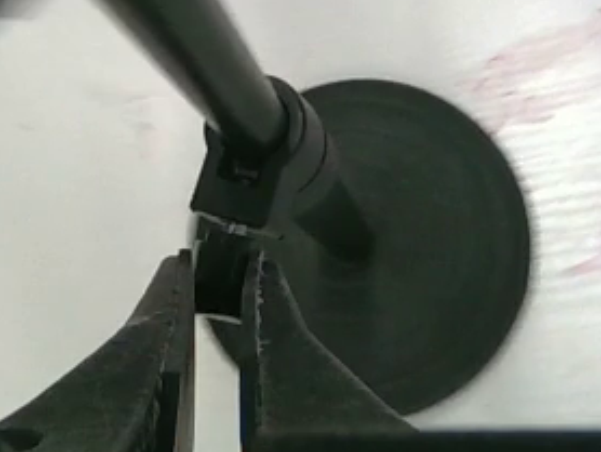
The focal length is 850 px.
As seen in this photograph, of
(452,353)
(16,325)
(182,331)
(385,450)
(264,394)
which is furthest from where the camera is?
(16,325)

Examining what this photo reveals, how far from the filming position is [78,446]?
7.4 centimetres

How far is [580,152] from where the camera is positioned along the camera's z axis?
28.7 cm

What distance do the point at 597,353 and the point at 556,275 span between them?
2.7cm

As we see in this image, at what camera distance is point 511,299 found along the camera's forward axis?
27.5 centimetres

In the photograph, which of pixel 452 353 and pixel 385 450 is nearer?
pixel 385 450

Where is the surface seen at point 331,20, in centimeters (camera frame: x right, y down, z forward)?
(1.2, -7.7, 31.3)

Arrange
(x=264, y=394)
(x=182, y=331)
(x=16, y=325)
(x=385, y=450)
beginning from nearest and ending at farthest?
(x=385, y=450) → (x=264, y=394) → (x=182, y=331) → (x=16, y=325)

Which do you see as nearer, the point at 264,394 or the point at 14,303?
the point at 264,394

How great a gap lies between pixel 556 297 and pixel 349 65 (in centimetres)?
10.8

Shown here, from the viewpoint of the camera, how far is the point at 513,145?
0.292 metres

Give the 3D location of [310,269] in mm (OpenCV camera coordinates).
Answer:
(3, 14, 290)

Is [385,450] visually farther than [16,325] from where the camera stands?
No

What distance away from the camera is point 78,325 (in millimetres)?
309

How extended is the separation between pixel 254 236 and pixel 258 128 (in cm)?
2.2

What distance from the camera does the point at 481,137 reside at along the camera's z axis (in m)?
0.287

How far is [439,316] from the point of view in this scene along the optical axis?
0.916 ft

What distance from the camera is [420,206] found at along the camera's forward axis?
0.286m

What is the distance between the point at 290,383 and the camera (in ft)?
0.302

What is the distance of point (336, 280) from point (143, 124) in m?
0.096

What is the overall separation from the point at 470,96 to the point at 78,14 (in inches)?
6.24

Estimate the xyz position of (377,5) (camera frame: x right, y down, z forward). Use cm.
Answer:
(2.8, -8.2, 31.1)
